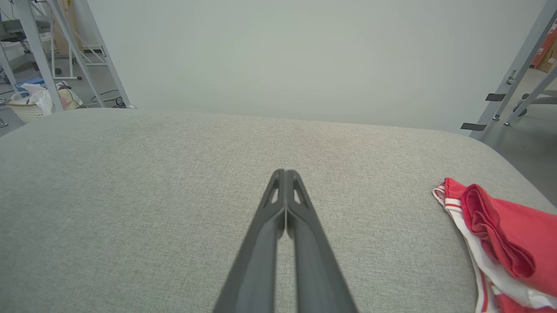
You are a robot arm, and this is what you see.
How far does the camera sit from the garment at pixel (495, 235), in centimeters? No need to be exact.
Looks like 19 cm.
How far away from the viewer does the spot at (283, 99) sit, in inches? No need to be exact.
Estimated at 27 in.
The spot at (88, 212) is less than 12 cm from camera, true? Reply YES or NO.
NO
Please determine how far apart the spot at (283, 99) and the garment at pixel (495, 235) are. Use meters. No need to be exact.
0.58 m
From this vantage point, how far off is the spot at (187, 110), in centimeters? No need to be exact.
The spot at (187, 110) sits about 78 cm away.
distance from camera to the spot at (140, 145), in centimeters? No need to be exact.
Close to 37 cm.
